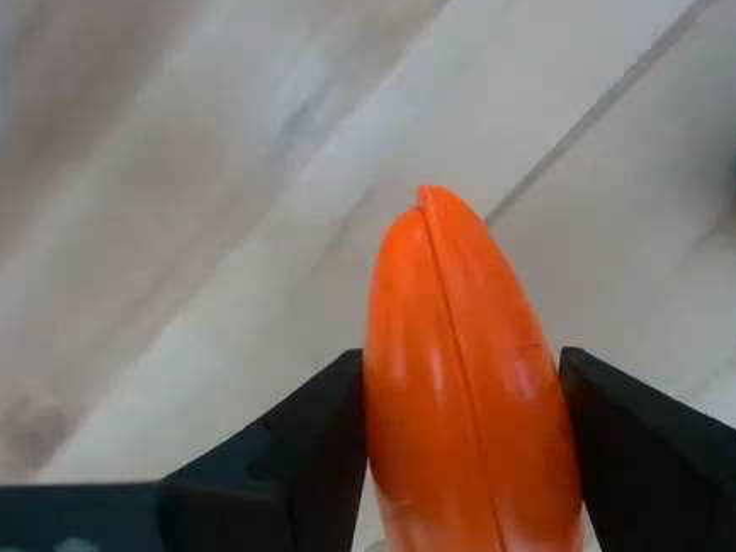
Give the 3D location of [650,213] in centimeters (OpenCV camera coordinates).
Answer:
(7.2, -1.6, 13.5)

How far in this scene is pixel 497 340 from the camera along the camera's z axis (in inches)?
3.39

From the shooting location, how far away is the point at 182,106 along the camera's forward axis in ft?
0.47

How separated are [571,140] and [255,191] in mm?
82

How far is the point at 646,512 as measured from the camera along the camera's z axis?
70mm

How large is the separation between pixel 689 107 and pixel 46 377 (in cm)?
18.9

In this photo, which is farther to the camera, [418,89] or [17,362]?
[17,362]

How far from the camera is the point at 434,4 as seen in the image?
0.431 ft

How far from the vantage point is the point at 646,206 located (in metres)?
0.13

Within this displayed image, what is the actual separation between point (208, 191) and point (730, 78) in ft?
0.44

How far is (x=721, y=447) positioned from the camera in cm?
6.2

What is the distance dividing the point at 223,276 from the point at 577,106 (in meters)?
0.10

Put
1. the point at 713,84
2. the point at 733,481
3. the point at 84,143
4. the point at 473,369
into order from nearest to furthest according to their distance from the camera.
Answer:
the point at 733,481 → the point at 473,369 → the point at 713,84 → the point at 84,143

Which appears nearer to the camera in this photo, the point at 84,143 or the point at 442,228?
the point at 442,228

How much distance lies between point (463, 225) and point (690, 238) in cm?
7.9

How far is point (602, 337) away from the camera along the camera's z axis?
0.468ft

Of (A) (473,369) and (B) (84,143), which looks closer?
(A) (473,369)

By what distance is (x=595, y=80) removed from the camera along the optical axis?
130mm

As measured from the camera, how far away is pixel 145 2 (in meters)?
0.14

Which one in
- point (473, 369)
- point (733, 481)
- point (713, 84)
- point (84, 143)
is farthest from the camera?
point (84, 143)

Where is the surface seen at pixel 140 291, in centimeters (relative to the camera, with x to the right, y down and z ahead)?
(-6.2, 0.4, 15.6)

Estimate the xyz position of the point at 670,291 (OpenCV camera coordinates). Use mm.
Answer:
(79, 4, 138)
